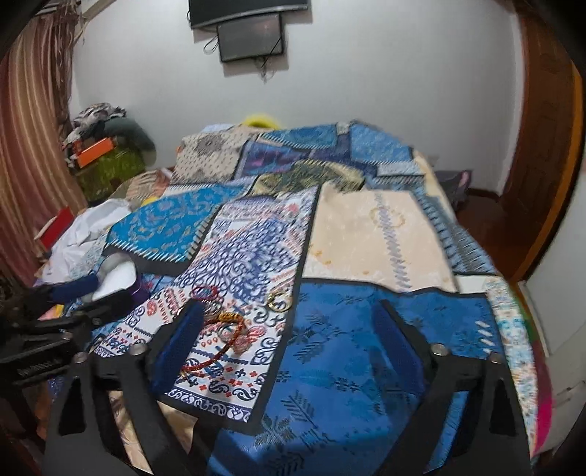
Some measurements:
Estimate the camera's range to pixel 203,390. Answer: Roughly 11.4cm from the viewpoint.
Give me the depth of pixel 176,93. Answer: Looks like 120.8cm.
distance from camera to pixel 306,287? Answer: It's about 19.3cm away.
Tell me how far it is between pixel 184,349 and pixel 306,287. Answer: It's about 12.6cm.
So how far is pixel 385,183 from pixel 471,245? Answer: Around 30.2cm, point to point.
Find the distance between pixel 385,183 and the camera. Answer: 49.7cm from the camera.
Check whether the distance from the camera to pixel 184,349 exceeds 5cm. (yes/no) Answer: yes
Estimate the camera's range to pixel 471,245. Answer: Close to 23.5cm.
